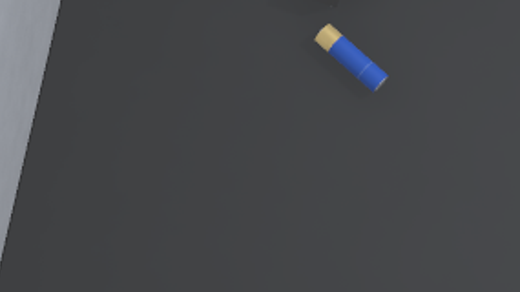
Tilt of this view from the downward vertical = 17 deg
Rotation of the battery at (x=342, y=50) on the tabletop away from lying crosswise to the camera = 44 deg
